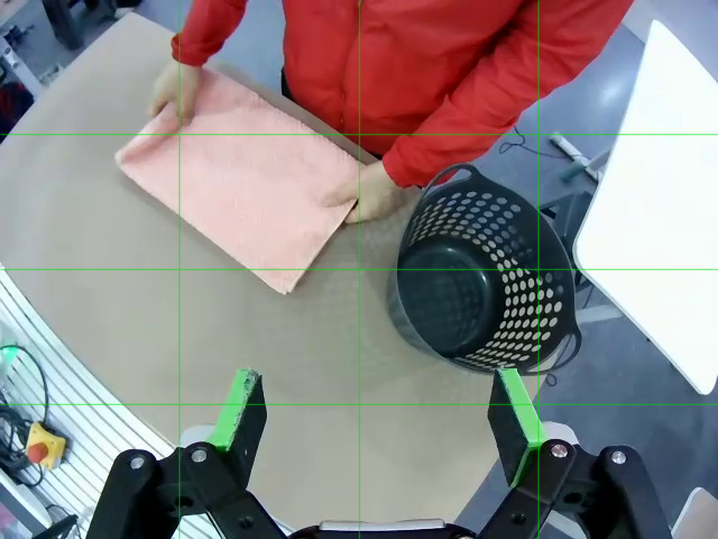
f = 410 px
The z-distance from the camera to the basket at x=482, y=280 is 67.5 cm.
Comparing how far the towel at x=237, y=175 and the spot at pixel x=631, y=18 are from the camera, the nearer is the towel at x=237, y=175.
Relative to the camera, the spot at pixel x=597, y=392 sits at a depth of 163.6 cm.
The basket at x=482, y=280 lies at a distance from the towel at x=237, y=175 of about 45.8 cm.
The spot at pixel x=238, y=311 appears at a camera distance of 62.6 cm.
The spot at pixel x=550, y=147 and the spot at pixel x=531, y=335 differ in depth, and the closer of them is the spot at pixel x=531, y=335.
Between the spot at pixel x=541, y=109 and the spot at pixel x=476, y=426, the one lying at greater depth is the spot at pixel x=541, y=109.
